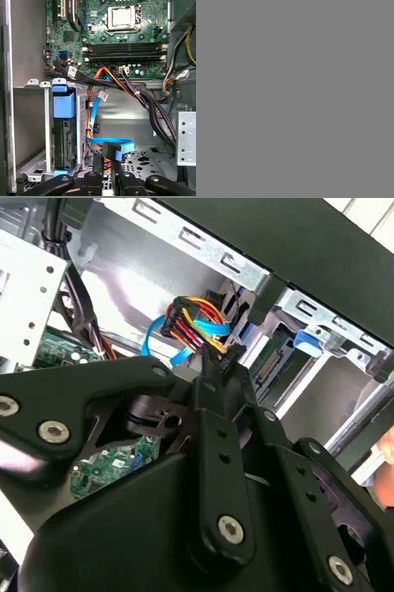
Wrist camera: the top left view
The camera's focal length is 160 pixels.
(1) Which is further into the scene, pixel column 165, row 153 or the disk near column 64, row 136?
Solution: pixel column 165, row 153
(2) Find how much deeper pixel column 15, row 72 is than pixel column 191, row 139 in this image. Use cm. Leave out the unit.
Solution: 5.6
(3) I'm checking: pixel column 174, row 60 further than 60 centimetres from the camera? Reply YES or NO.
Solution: NO.
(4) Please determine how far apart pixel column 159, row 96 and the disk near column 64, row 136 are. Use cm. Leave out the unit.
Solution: 21.5
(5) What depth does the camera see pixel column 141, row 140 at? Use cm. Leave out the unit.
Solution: 34.0
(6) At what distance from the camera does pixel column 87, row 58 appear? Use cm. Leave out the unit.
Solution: 30.9
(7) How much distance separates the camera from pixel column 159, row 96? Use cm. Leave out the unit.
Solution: 32.7
